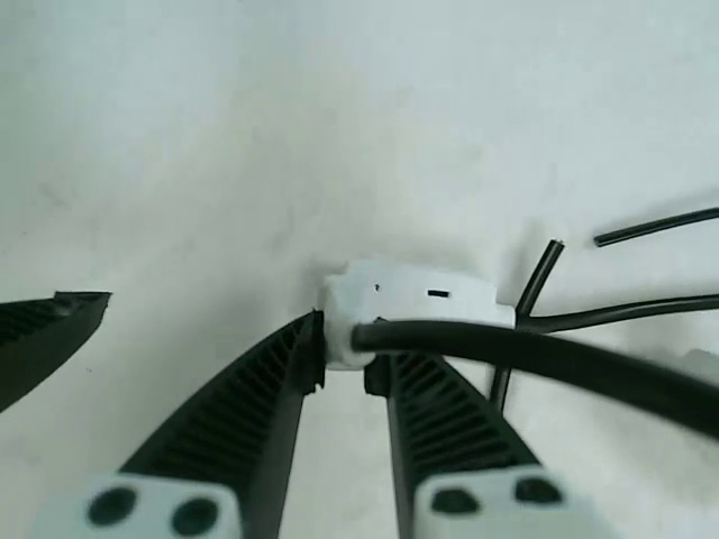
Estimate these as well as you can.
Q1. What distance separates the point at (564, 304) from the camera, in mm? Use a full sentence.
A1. From the lens, the point at (564, 304) is about 173 mm away.

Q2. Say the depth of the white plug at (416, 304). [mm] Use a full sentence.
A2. The image puts the white plug at (416, 304) at a depth of 146 mm.

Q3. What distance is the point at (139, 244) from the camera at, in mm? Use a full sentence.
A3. The camera is separated from the point at (139, 244) by 181 mm.

